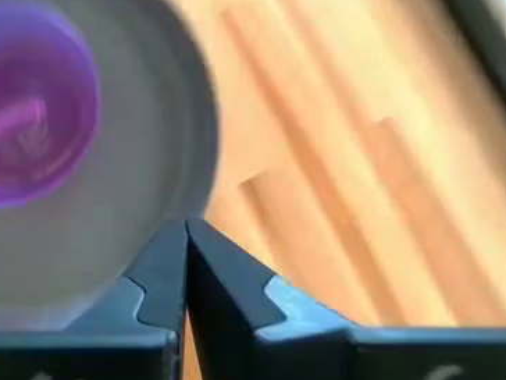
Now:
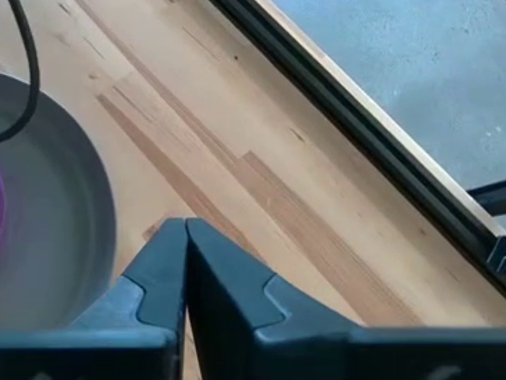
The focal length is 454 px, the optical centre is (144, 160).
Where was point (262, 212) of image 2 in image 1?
[383, 194]
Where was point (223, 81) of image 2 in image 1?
[376, 26]
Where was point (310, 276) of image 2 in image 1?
[419, 279]
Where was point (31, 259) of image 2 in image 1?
[109, 185]
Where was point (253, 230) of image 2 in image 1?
[368, 212]
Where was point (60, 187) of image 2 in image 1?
[157, 110]
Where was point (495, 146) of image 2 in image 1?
out of view
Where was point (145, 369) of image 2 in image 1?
on the gripper
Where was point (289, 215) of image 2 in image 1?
[414, 205]
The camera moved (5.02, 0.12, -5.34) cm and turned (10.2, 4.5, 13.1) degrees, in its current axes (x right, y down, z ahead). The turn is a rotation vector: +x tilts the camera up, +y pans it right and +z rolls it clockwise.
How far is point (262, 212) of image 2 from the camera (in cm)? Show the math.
Match in image 1: (383, 194)
Lens distortion: small
With the camera's turn undone = (383, 194) rotated by (-10.2, -4.5, -13.1) degrees = (354, 223)
Disparity in x = 354 - 262 = 92 px
Pixels from centre = 354 - 144 = 210 px
Depth = (focal length * move right - pixels from centre * move ahead) / disparity = (454 * 5.02 - 210 * (-5.34)) / 92 = (2279.08 - (-1121.4)) / 92 = 3400.48 / 92 = 37.0 cm
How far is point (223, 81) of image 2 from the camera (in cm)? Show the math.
Match in image 1: (376, 26)
Lens distortion: small
With the camera's turn undone = (376, 26) rotated by (-10.2, -4.5, -13.1) degrees = (300, 72)
Disparity in x = 300 - 223 = 77 px
Pixels from centre = 300 - 144 = 156 px
Depth = (focal length * move right - pixels from centre * move ahead) / disparity = (454 * 5.02 - 156 * (-5.34)) / 77 = (2279.08 - (-833.04)) / 77 = 3112.12 / 77 = 40.4 cm
